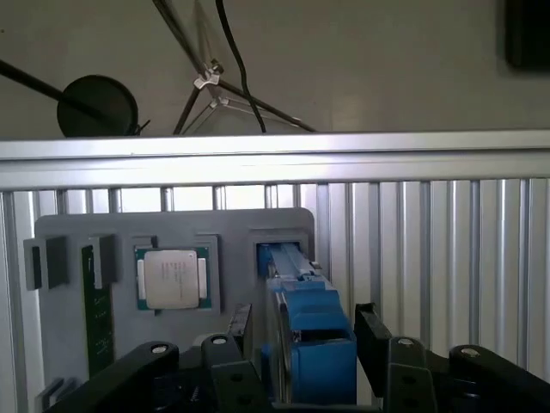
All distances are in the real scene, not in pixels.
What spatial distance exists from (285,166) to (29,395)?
261 mm

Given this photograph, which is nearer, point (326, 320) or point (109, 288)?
point (326, 320)

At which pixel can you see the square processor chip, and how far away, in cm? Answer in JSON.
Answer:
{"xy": [173, 277], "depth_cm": 24.1}

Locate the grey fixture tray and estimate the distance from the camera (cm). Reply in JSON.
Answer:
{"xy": [233, 233], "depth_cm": 25.4}

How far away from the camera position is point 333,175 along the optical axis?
10.36 inches

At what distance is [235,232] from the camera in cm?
25.4

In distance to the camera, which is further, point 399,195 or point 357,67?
point 357,67

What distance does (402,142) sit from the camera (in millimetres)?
265

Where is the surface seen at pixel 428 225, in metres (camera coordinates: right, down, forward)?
(0.122, 0.012, 0.268)

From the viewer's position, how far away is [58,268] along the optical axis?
0.24 meters

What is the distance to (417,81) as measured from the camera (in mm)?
1063

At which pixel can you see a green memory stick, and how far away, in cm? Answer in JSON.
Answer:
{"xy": [97, 311], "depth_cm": 23.7}

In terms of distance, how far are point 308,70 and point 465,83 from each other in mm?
503

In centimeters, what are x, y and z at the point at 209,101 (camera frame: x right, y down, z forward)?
(-18.9, -31.5, 98.0)

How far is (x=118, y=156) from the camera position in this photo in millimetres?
256

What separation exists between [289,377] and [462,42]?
1.27 meters

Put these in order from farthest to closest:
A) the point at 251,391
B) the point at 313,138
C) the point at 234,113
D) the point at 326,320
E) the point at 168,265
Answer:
the point at 234,113 > the point at 313,138 > the point at 168,265 > the point at 326,320 > the point at 251,391

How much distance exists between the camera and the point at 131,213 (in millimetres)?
253

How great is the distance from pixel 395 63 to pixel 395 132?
93.7 centimetres

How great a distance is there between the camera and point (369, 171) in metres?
0.27
